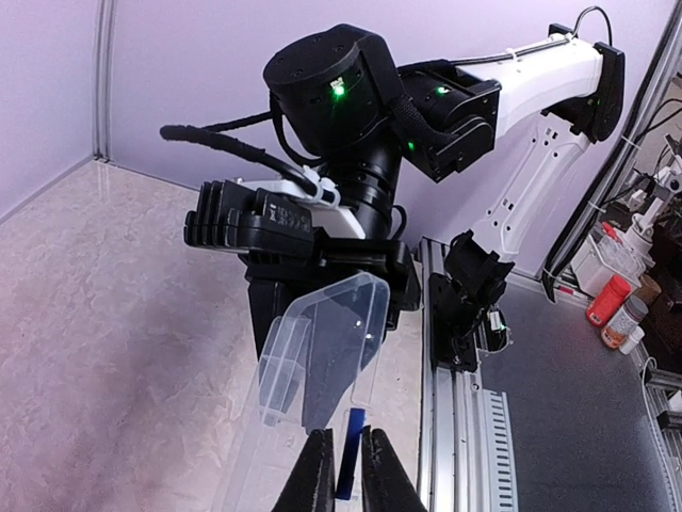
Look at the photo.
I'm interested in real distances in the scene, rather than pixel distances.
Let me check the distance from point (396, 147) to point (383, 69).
6.2 centimeters.
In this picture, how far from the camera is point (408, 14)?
50.8 centimeters.
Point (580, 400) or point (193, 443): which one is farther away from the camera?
Point (580, 400).
